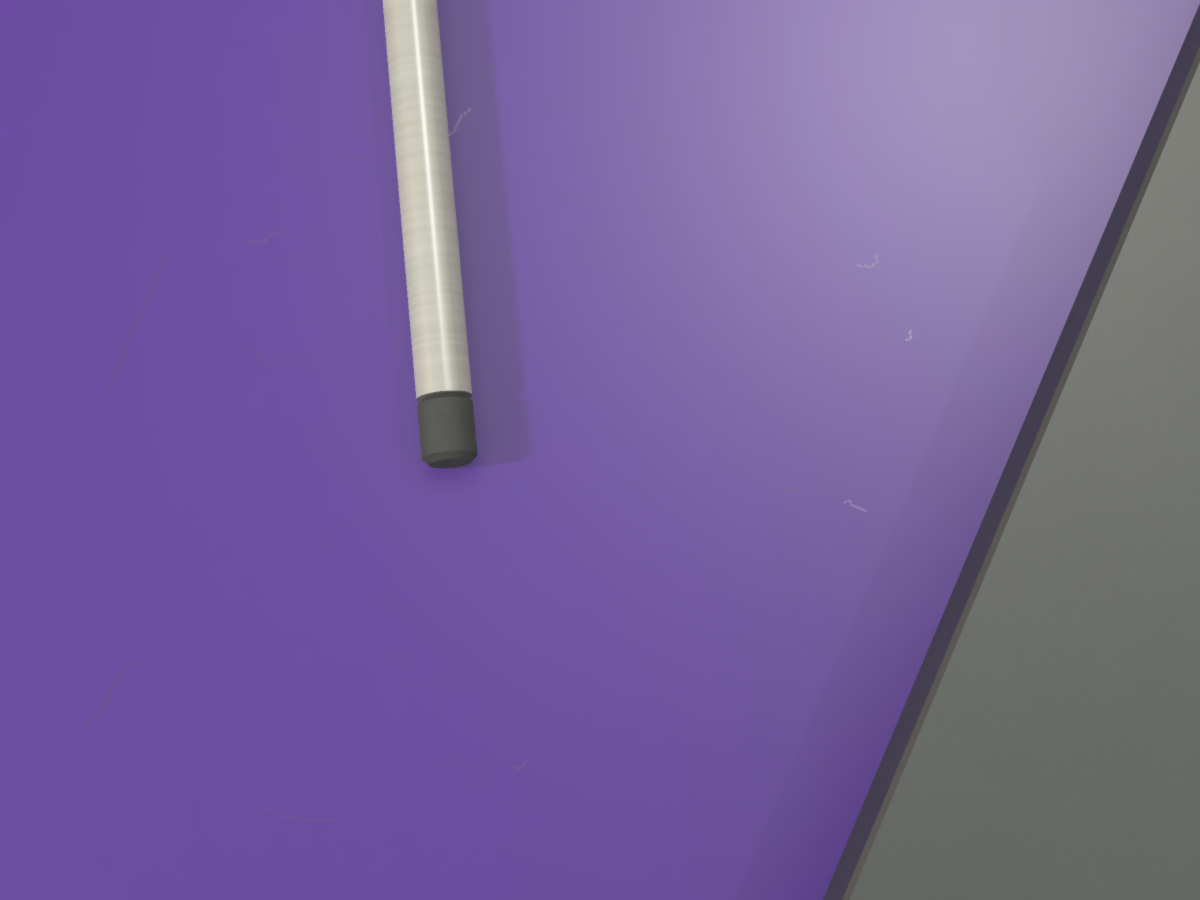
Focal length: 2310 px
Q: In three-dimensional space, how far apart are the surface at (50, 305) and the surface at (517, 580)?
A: roughly 8.3 centimetres
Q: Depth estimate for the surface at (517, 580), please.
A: roughly 34.2 centimetres
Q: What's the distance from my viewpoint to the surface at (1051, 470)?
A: roughly 31.4 centimetres
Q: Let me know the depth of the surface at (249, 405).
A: roughly 34.8 centimetres
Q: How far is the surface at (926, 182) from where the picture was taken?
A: roughly 35.6 centimetres
